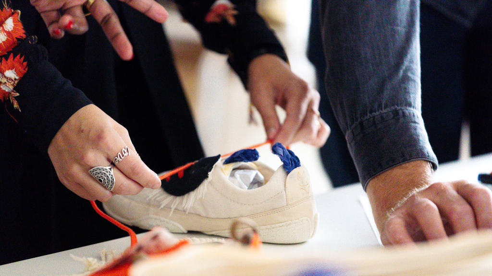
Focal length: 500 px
What's the additional depth of the spot at column 295, row 128 compared with the rolled denim cuff at column 388, row 142? A rough figure will do.
Answer: 211mm
In this picture, how far from the camera is the white sneaker prototype? A rough figure will do.
Answer: 621mm
Can you estimate how far the rolled denim cuff at column 388, row 142 is from the white sneaker prototype at column 228, row 202? A rough figure will do.
Answer: 212mm
What is the Euclidean distance between the spot at column 298, row 209 and the shoe sole at column 182, row 222? A rough figure will do.
Answer: 152mm
